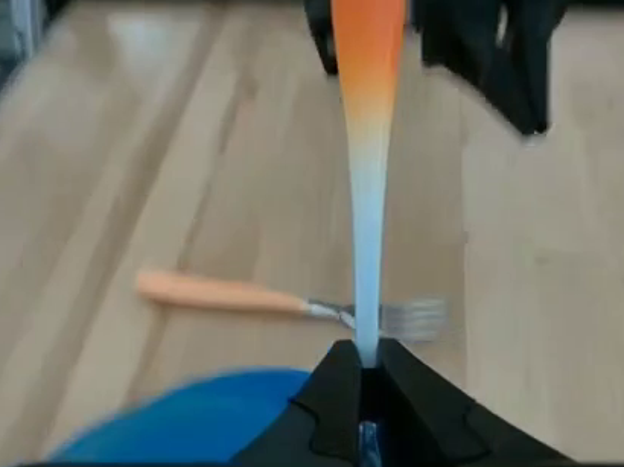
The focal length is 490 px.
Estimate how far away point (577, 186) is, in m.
0.36
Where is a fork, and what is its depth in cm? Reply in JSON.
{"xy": [411, 320], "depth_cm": 30.5}
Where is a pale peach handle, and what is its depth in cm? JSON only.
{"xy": [171, 288], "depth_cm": 31.9}
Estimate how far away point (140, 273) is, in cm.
32.9
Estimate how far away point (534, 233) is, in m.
0.34
